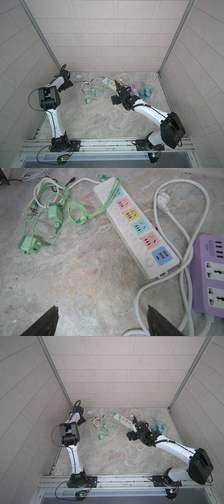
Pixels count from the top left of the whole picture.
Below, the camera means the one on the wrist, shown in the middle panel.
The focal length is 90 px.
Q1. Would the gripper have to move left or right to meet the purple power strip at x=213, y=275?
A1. I'd say right.

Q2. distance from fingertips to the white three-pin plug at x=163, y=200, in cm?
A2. 31.5 cm.

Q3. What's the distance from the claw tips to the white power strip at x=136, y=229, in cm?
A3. 21.2 cm away.

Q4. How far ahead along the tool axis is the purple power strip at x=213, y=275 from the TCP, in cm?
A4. 9.5 cm or so.

